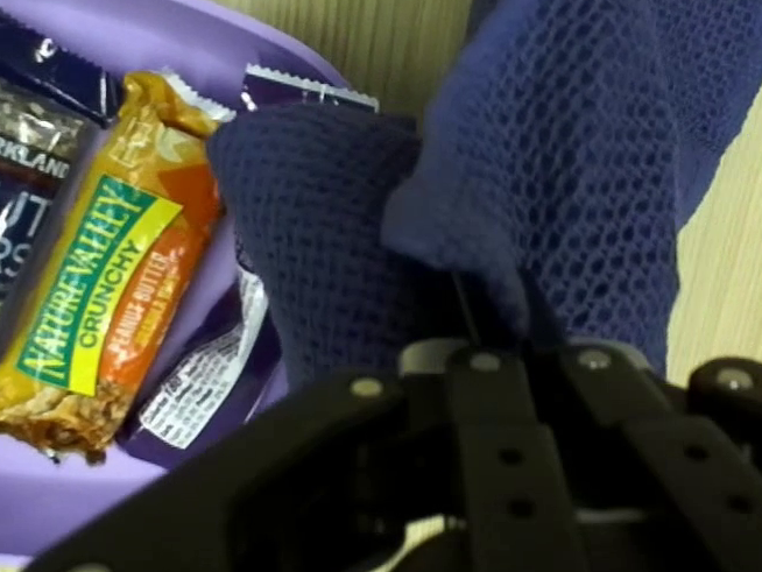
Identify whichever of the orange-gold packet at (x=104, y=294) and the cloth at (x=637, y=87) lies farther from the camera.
The orange-gold packet lies farther out.
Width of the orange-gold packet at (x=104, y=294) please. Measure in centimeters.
It measures about 4.0 cm.
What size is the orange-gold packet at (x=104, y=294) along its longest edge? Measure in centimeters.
Probably 11.8 cm.
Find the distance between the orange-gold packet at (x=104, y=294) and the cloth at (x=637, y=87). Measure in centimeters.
~15.7 cm
